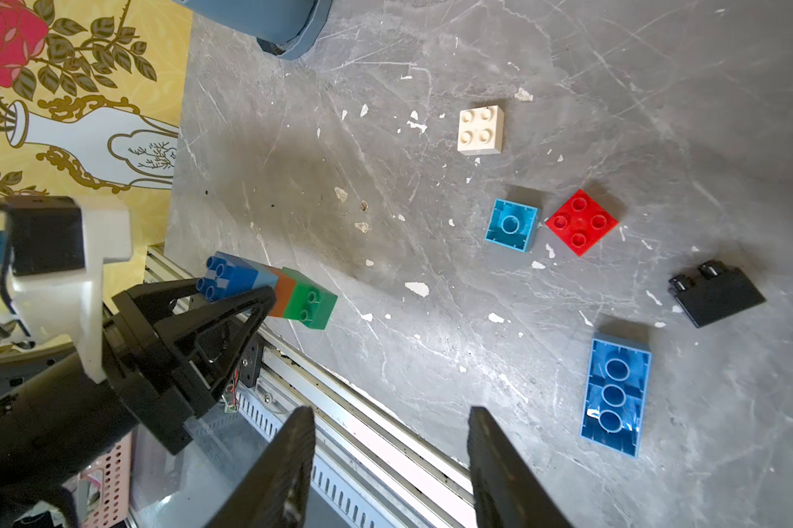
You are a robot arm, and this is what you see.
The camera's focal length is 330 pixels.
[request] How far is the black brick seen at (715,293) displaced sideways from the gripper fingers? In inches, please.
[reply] My estimate is 7 in right.
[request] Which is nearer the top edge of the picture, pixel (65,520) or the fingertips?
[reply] The fingertips are nearer the top of the picture than pixel (65,520).
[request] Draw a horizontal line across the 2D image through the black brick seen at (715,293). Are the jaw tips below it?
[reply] Yes.
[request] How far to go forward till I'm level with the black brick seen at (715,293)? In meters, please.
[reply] Approximately 0.09 m.
